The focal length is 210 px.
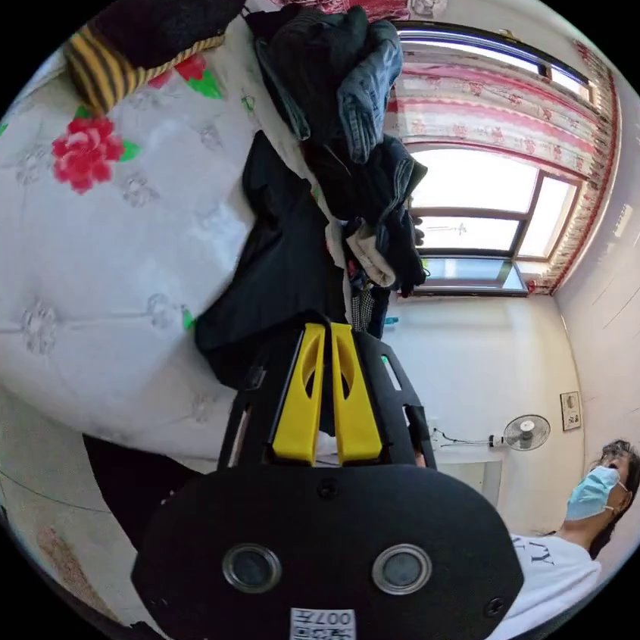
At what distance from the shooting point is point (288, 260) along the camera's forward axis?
1.585 feet

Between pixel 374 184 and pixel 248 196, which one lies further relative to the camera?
pixel 374 184

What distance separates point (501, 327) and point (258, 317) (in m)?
3.227

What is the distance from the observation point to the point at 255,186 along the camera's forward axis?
361mm

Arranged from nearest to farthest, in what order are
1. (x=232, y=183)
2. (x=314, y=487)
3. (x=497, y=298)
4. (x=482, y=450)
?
(x=314, y=487)
(x=232, y=183)
(x=482, y=450)
(x=497, y=298)

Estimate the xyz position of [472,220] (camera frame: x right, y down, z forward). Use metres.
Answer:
(1.954, -1.316, 2.158)

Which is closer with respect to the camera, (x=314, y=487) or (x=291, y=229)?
(x=314, y=487)

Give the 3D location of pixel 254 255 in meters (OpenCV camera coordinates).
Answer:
(-0.125, -0.121, 0.384)

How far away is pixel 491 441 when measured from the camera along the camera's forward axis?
1.708m

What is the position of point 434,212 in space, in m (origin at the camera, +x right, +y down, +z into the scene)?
(1.412, -1.358, 2.242)

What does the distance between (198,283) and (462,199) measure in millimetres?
2922

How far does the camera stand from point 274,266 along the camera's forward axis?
0.431 metres

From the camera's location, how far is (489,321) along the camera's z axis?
7.826ft

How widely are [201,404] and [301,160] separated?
70.5cm

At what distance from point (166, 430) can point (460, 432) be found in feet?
9.008

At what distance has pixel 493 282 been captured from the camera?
2.578 meters

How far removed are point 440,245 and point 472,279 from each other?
2.407ft

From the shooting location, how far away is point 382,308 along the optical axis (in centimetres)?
114.1

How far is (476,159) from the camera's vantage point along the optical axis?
58.77 inches

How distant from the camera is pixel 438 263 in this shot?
2749mm

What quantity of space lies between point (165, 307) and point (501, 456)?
10.109 feet

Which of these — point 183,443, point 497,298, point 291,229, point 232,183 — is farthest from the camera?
point 497,298

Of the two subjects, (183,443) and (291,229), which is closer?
(183,443)
